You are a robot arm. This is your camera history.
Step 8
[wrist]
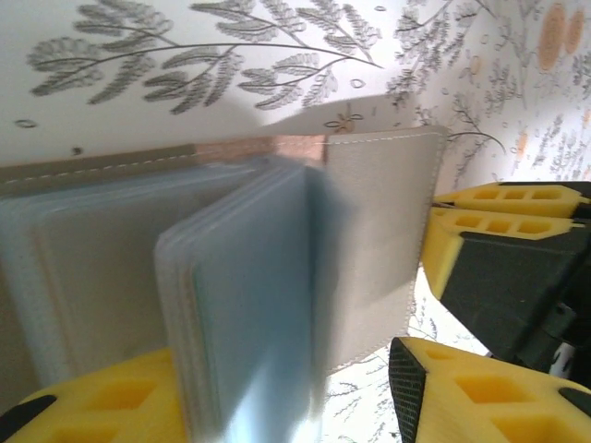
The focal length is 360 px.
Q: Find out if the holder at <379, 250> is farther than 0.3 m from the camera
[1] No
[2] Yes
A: 1
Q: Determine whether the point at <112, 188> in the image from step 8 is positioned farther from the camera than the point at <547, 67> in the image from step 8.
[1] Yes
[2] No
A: 2
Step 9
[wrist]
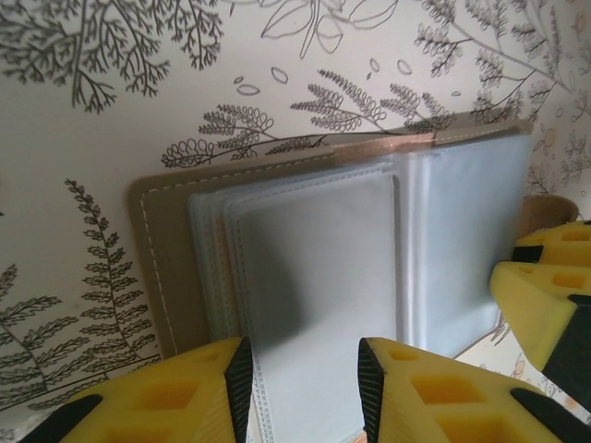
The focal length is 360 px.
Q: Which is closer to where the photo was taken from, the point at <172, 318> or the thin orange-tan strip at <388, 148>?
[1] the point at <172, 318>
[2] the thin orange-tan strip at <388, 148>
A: 1
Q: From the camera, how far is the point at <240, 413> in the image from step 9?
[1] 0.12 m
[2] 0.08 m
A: 2
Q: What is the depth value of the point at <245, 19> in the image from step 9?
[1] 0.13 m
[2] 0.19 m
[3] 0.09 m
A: 3
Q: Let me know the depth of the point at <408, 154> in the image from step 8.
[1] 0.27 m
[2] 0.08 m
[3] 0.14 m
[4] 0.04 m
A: 3
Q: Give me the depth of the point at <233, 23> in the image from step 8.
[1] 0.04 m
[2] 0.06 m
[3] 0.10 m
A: 3
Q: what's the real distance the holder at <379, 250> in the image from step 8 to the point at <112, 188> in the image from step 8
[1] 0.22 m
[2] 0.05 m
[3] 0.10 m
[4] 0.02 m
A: 3
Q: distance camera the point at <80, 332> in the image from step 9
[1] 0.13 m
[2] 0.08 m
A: 2
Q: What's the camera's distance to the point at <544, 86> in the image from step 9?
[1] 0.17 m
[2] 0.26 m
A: 1
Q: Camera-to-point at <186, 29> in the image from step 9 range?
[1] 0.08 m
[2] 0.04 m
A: 1
